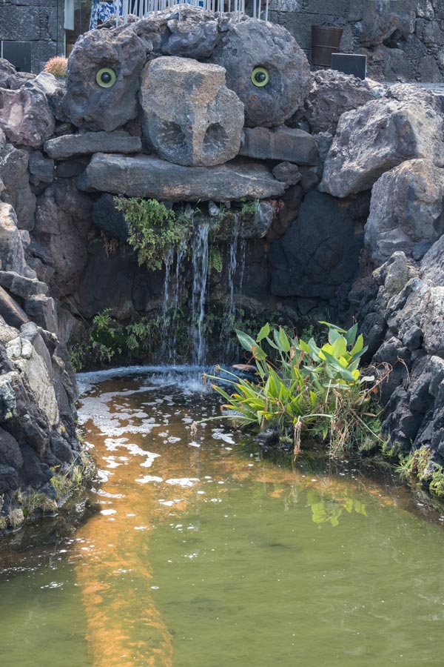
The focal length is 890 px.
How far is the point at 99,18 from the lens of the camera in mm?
15648

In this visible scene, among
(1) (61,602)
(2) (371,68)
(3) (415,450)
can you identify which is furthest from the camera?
(2) (371,68)

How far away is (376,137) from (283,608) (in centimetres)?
703

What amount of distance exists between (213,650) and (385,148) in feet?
24.1

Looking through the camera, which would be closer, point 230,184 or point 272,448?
point 272,448

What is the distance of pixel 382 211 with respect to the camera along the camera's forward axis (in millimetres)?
10570

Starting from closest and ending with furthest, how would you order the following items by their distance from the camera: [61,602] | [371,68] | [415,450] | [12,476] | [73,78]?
[61,602] < [12,476] < [415,450] < [73,78] < [371,68]

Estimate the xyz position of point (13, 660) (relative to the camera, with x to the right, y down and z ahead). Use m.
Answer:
(-1.12, 1.76, 4.79)

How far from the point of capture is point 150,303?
12.1m

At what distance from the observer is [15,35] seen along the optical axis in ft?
56.6

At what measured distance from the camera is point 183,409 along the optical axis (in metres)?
9.97

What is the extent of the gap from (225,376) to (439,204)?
11.8ft

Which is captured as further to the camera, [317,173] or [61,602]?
[317,173]

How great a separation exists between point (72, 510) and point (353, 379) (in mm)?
3021

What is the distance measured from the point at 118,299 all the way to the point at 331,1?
389 inches

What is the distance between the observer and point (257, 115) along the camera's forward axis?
11.6 meters

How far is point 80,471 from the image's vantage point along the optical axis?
737cm

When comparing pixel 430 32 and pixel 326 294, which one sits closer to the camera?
pixel 326 294

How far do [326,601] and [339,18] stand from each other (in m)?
15.6

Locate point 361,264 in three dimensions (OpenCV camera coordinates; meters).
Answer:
(1.80, -0.88, 11.48)

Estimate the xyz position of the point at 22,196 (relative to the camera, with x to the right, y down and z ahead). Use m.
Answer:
(-2.50, -1.72, 11.13)

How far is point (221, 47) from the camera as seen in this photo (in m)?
11.5

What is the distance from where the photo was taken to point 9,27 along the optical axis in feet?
56.5
